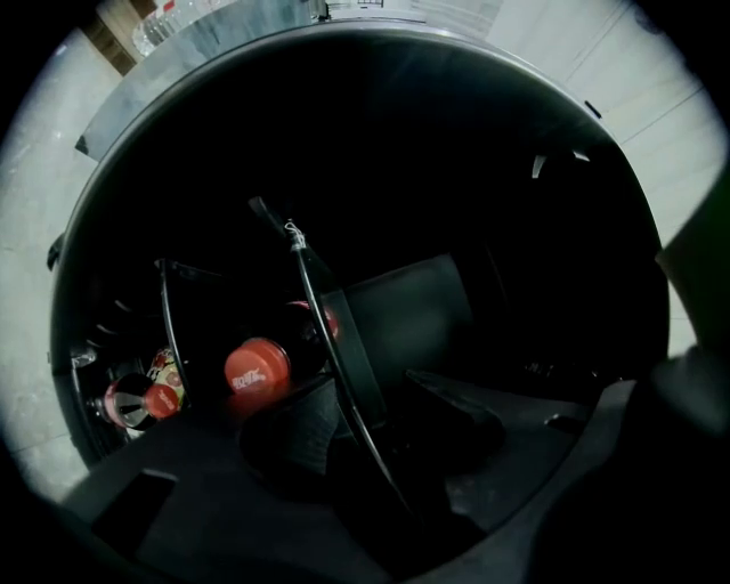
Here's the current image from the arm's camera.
> Need depth of pixel (x=434, y=276) from the camera.
Options: 492 mm | 337 mm | 717 mm
337 mm
> Roughly how far is pixel (x=375, y=342) from pixel (x=418, y=265) in the actual scene?
Options: 250 mm | 176 mm
176 mm
> If I'm looking through this camera, how far away is pixel (x=380, y=335)?
Options: 327 mm | 153 mm
327 mm
